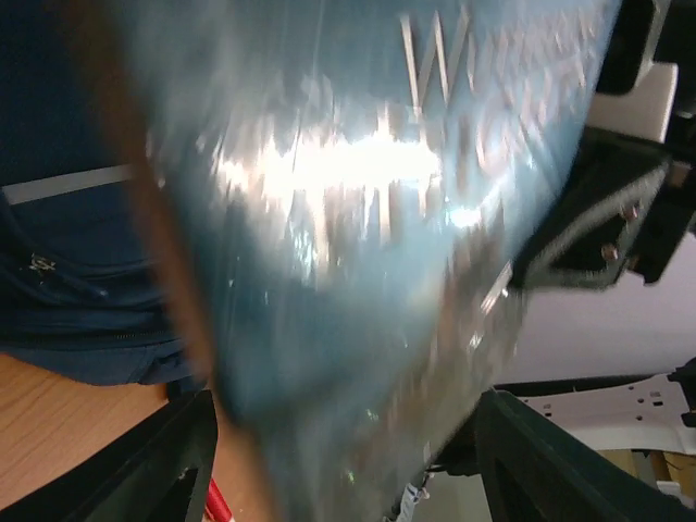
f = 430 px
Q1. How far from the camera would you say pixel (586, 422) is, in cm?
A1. Approx. 45.1 centimeters

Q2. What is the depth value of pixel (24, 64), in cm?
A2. Approx. 19.7 centimeters

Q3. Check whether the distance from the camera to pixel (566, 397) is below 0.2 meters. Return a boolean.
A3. False

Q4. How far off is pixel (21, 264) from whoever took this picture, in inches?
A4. Approx. 8.2 inches

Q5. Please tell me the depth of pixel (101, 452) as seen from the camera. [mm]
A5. Approx. 64 millimeters

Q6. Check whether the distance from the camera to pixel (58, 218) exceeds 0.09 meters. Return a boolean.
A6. True

